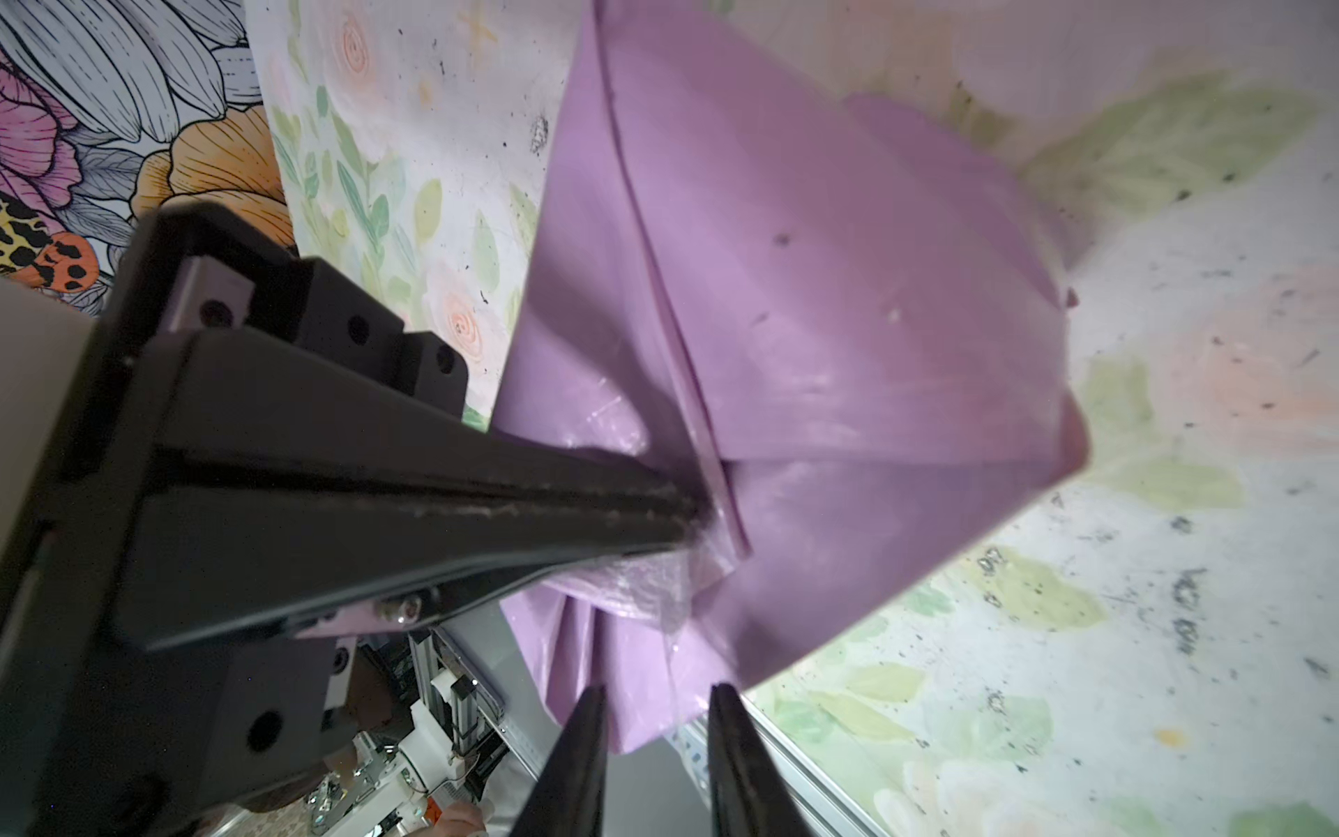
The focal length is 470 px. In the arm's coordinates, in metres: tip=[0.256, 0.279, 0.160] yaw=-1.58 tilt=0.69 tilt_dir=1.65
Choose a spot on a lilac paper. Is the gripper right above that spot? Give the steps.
Lilac paper: at (755, 271)
Spot straight below the gripper: (697, 653)
Gap right in the picture ≈ 0.006 m
Gap up in the picture ≈ 0.078 m
Picture right, in the arm's axes = (cos(yaw), sin(yaw)) = (cos(-1.58), sin(-1.58)) = (-0.009, -1.000)
Picture up, in the arm's axes = (-sin(yaw), cos(yaw)) = (1.000, -0.009)
Move = gap right × picture right + gap up × picture up = 0.006 × (-0.009, -1.000) + 0.078 × (1.000, -0.009) = (0.078, -0.007) m
Target = tip + move = (0.256, 0.279) + (0.078, -0.007) = (0.334, 0.272) m
Distance to move = √(0.078² + (-0.007)²) = 0.078 m
Lined up (within 0.02 m)? 0.078 ≥ 0.02, so no
